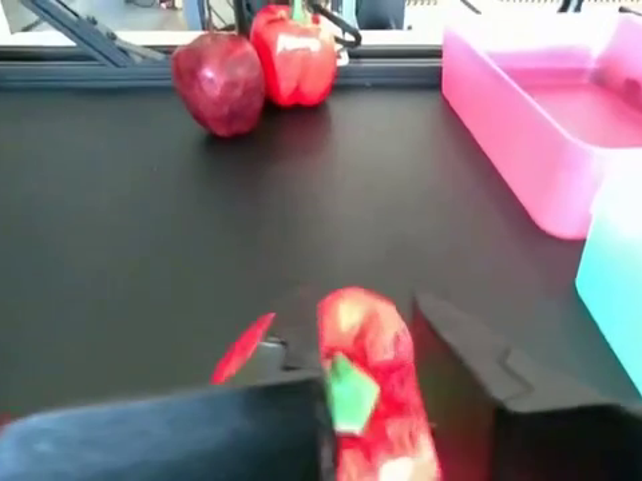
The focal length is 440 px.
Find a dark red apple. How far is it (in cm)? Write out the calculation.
Location: (218, 82)
Opposite edges: (186, 105), (259, 63)
Apparent span = sqrt((259 - 186)^2 + (105 - 63)^2) = 84 px
Real span ≈ 6.4 cm
Distance = focal length * real span / apparent span = 440 * 6.4 / 84 = 33.5 cm
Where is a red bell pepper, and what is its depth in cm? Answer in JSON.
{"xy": [296, 48], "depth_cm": 36.1}
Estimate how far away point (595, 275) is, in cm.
21.6
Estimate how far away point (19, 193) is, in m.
0.29
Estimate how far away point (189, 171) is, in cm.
31.9
